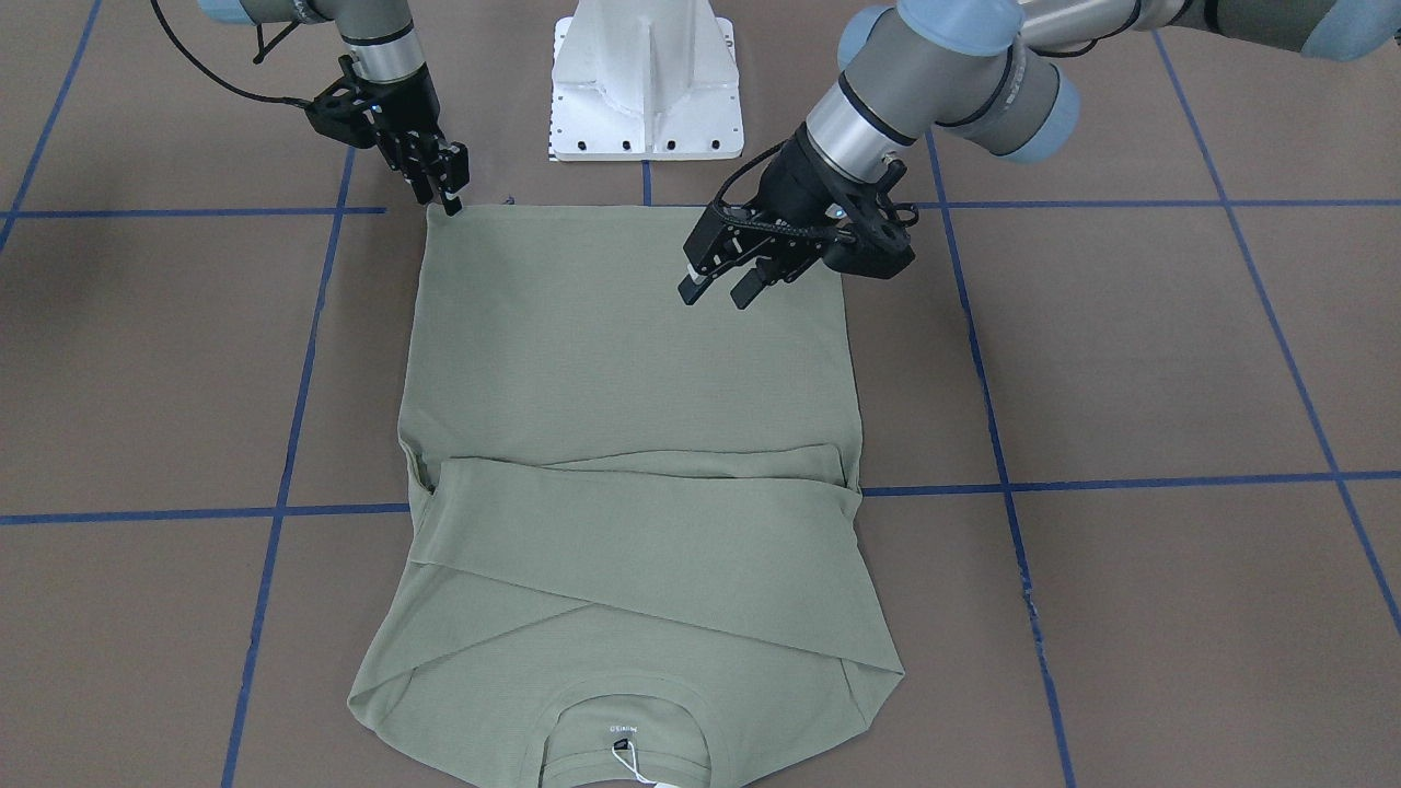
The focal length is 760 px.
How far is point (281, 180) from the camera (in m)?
0.987
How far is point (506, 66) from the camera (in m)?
1.085
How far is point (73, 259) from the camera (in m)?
0.923
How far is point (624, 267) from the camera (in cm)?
95.4
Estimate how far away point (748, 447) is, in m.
0.854
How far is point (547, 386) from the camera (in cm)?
87.9
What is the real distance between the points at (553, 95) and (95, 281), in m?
0.616
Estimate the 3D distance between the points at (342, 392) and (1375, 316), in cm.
129.3
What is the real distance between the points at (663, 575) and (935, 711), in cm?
30.3
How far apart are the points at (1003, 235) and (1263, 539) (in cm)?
46.7
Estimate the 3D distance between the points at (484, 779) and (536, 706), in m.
0.077
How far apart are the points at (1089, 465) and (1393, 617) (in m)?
0.339
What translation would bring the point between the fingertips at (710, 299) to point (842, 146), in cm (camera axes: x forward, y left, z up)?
-14.8, -9.5, 9.3
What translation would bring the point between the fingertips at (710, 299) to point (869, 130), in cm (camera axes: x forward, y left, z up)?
-16.1, -11.3, 10.0
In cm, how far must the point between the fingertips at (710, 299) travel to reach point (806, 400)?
23.5
